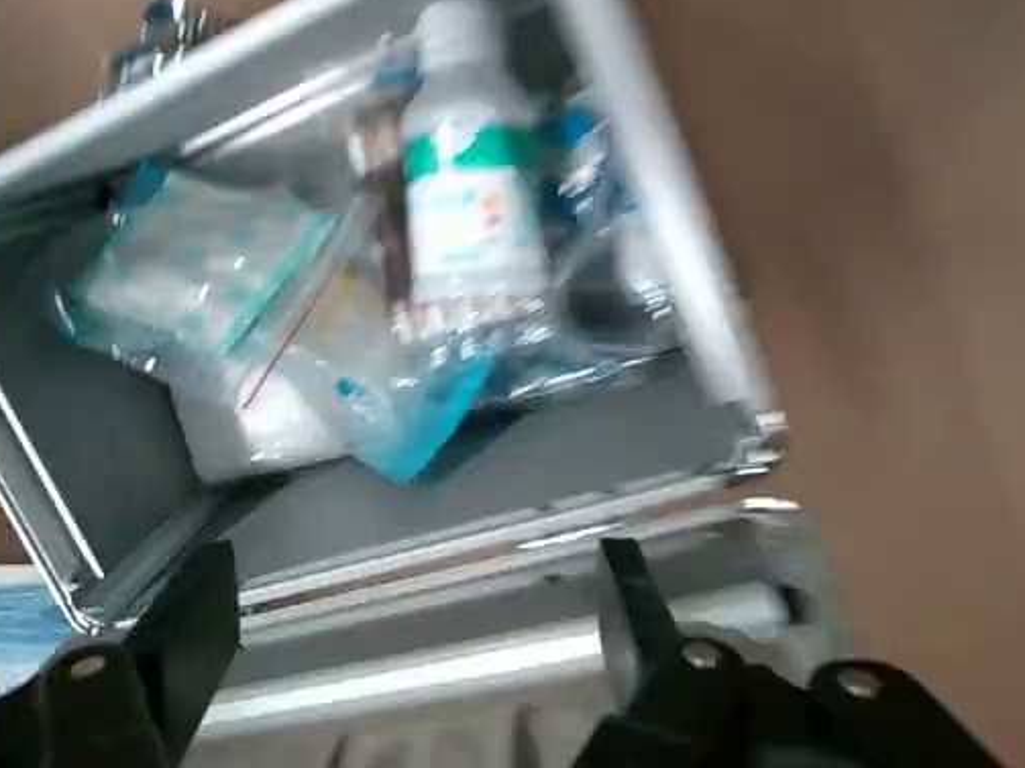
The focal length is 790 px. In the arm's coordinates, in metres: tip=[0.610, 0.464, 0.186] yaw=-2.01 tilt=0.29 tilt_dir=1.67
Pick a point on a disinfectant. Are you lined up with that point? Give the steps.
Disinfectant: at (463, 188)
Where the gripper would land: (535, 341)
Offset right in the image ~ -0.019 m
Offset up in the image ~ 0.057 m
Image right, in the arm's axes = (cos(yaw), sin(yaw)) = (cos(-2.01), sin(-2.01)) = (-0.425, -0.905)
Image up, in the arm's axes = (-sin(yaw), cos(yaw)) = (0.905, -0.425)
Move = offset right * image right + offset up * image up = -0.019 * (-0.425, -0.905) + 0.057 * (0.905, -0.425) = (0.060, -0.007) m
Target = tip + move = (0.610, 0.464) + (0.060, -0.007) = (0.670, 0.457) m
Length of the move = sqrt(0.060**2 + (-0.007)**2) = 0.060 m
Lined up (within 0.02 m)? 0.060 >= 0.02, so no
